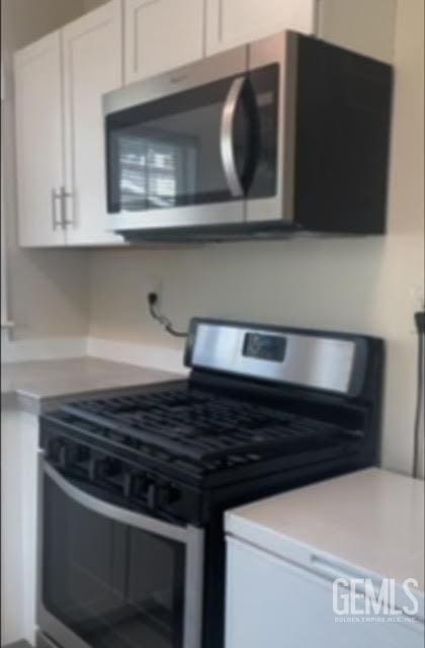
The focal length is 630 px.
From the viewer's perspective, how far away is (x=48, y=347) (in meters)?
2.70

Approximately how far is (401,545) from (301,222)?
703 mm

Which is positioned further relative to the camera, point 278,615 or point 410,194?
point 410,194

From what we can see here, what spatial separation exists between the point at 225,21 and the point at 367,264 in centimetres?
72

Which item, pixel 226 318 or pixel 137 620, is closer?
pixel 137 620

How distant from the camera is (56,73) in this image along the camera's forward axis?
2.25 meters

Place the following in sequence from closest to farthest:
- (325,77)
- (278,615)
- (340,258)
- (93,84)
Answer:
(278,615) < (325,77) < (340,258) < (93,84)

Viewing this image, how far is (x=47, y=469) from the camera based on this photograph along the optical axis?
181 centimetres

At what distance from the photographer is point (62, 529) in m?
1.77

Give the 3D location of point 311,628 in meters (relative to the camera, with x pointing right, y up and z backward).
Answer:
(0.17, -0.52, -1.08)

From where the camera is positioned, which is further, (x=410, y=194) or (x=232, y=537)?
(x=410, y=194)

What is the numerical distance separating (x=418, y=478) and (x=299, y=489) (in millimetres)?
365

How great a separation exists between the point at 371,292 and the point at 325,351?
7.8 inches

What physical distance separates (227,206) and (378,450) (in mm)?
736

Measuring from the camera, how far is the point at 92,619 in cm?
162

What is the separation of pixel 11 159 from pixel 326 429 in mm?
1711

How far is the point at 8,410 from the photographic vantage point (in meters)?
2.06

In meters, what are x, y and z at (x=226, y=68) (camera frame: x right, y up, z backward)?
(0.03, 0.60, -1.47)

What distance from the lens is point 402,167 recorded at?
1.56 meters

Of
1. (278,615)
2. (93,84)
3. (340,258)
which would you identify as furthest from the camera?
(93,84)

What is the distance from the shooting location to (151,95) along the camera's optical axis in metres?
1.69

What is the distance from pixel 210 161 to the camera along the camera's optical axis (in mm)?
1523

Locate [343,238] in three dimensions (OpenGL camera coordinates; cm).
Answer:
(35, 23, -169)
